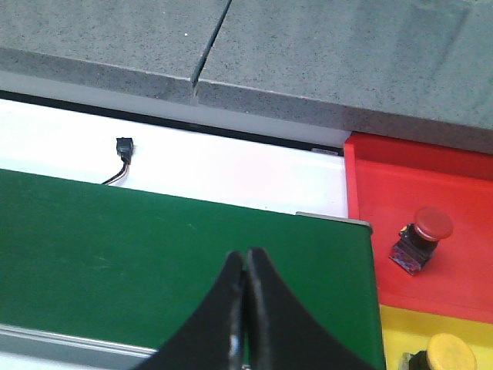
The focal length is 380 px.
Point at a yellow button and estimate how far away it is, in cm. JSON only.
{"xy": [449, 354], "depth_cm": 29.9}
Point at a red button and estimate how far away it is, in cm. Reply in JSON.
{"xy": [434, 227], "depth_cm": 38.2}
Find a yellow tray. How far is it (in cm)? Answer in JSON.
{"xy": [408, 329], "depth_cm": 38.0}
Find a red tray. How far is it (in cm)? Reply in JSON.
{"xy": [396, 177], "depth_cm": 53.1}
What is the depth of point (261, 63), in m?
0.525
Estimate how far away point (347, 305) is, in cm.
32.7
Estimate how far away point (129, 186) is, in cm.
47.7
